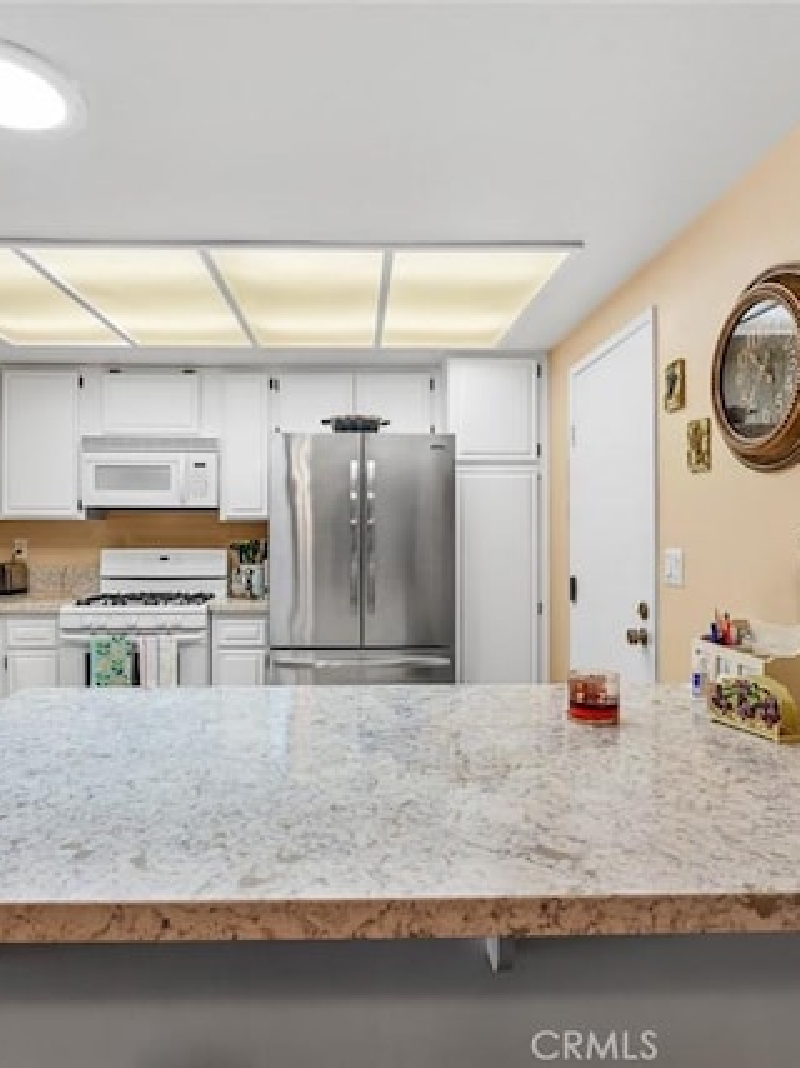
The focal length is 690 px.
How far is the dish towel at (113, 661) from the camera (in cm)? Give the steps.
Edge pixels: (113, 635), (113, 687)
Physical size ≈ 26.8 cm
Size in pixels = 687 - 635 = 52 px
Depth = focal length * physical size / size in pixels = 690 * 26.8 / 52 = 355.6 cm
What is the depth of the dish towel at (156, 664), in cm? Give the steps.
Edge pixels: (158, 634), (158, 687)
Physical size ≈ 27.5 cm
Size in pixels = 687 - 634 = 53 px
Depth = focal length * physical size / size in pixels = 690 * 27.5 / 53 = 358.0 cm
